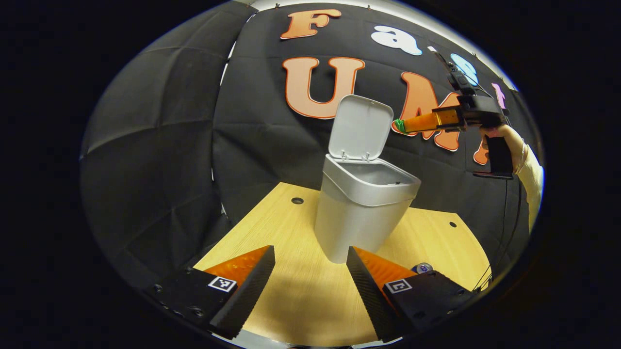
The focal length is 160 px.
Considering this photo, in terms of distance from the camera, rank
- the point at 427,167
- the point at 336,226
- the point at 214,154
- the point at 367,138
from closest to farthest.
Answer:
1. the point at 336,226
2. the point at 367,138
3. the point at 427,167
4. the point at 214,154

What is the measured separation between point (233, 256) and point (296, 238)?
0.207 metres

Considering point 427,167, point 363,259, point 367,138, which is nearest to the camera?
point 363,259

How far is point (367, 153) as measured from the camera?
0.458m

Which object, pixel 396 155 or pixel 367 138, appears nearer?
pixel 367 138

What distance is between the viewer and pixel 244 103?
1.802 feet

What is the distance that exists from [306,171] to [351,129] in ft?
1.319

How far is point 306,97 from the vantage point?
1.783 ft

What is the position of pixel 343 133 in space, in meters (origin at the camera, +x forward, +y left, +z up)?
(0.398, -0.092, 0.141)

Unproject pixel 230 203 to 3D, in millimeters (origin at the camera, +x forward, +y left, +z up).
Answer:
(800, 452, -163)

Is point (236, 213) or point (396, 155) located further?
point (236, 213)

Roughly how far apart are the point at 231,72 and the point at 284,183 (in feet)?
2.297

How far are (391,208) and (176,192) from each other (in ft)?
2.476

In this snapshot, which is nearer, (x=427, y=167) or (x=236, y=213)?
(x=427, y=167)

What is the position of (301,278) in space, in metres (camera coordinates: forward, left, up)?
(0.321, 0.021, -0.289)

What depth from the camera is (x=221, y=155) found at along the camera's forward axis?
2.144 ft

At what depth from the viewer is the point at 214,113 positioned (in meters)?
0.553

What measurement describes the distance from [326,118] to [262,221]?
0.500m

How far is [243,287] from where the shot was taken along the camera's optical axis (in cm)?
6.6

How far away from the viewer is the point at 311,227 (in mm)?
529

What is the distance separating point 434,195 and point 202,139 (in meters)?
1.168

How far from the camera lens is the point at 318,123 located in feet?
1.974

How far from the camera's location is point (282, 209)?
61.1cm
